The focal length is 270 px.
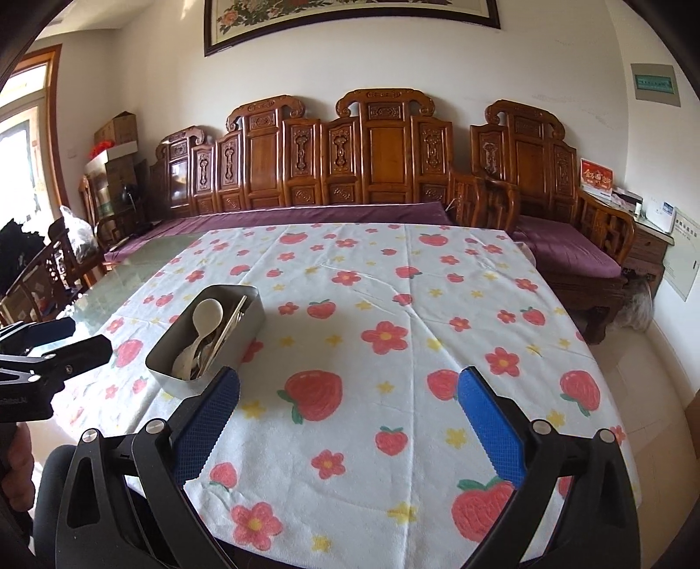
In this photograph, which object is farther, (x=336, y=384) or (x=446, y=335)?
(x=446, y=335)

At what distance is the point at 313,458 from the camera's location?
0.248 m

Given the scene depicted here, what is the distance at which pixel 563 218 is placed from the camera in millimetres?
1139

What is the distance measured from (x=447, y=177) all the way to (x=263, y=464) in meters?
1.409

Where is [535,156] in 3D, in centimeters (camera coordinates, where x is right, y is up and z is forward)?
(103.2, 76.6, 107.2)

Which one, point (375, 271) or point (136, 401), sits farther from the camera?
point (375, 271)

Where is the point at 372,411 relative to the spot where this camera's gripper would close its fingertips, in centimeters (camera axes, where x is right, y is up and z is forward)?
(2.8, -9.9, 16.7)

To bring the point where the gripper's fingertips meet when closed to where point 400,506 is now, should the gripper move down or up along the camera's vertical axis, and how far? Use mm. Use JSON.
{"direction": "down", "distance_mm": 166}

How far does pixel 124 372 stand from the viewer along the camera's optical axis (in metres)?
0.340

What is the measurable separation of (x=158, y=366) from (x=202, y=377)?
116mm

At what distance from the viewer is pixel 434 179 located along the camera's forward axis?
125.7 centimetres

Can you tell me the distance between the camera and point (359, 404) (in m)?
0.305

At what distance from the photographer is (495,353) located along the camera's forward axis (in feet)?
1.143

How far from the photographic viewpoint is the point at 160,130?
1.377 metres

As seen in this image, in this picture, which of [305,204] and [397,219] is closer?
[397,219]

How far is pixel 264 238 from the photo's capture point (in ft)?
2.504

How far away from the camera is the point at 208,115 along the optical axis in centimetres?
131.1

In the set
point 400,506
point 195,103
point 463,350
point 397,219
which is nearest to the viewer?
point 400,506

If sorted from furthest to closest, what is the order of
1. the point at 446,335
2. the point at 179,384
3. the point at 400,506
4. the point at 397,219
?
the point at 397,219 > the point at 446,335 > the point at 179,384 > the point at 400,506

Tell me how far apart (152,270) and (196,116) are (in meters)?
1.382

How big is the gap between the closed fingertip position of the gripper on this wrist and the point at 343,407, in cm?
19.9

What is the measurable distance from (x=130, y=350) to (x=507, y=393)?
635mm

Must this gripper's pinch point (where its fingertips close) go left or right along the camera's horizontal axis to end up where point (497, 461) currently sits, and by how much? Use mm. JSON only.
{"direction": "right", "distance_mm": 50}

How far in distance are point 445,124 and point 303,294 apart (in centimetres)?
123.8

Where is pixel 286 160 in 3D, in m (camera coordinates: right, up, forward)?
(-0.348, 0.759, 1.359)

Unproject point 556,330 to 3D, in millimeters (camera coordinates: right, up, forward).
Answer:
(364, -61, 366)

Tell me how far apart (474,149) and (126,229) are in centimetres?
225.9
